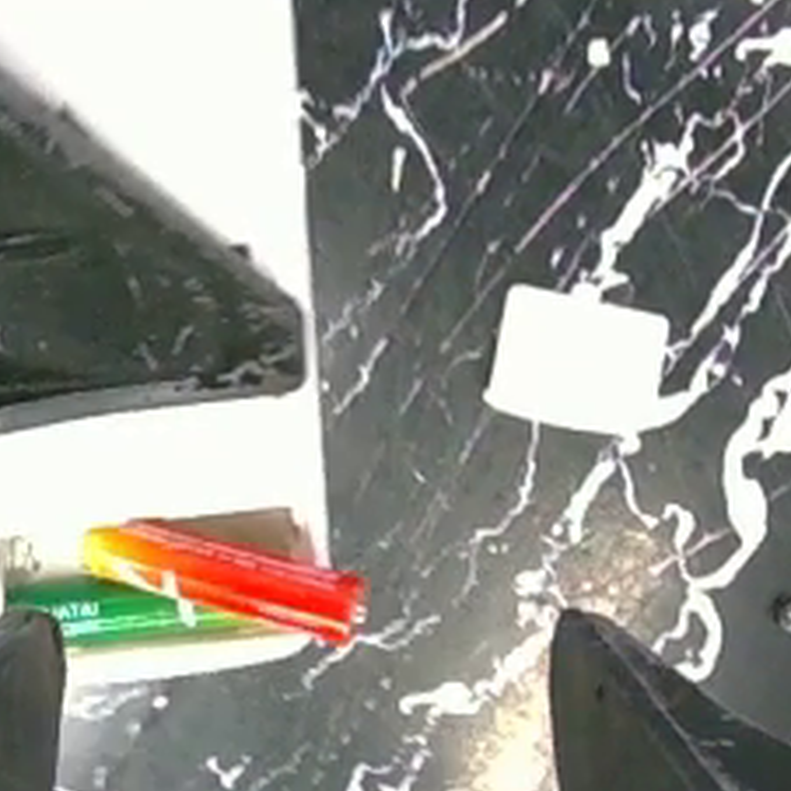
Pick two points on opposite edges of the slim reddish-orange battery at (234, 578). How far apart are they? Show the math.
Actual size ≈ 4.2 cm
Edges: (84, 536), (360, 613)
Size in pixels = √((360 - 84)² + (613 - 536)²) = 287 px
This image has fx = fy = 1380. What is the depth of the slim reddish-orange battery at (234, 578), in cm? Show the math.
Depth = focal length · actual size / size in pixels = 1380 · 4.2 / 287 = 20.2 cm
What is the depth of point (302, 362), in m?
0.188
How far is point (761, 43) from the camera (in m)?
0.386
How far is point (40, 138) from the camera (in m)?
0.169
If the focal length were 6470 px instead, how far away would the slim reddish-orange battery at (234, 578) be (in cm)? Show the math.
Depth = focal length · actual size / size in pixels = 6470 · 4.2 / 287 = 94.7 cm
